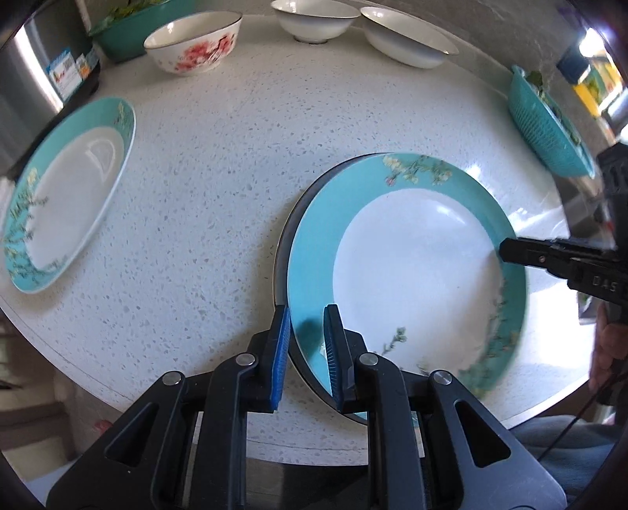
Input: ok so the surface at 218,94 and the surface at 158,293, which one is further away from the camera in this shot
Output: The surface at 218,94.
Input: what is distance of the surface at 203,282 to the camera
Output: 132 mm.
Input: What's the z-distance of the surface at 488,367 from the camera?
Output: 134 mm.
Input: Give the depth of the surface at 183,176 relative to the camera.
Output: 148 mm.
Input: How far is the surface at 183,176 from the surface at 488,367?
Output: 270 mm.
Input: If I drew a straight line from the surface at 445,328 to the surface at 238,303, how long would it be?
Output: 138 mm.
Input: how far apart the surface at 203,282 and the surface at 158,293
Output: 31 mm.
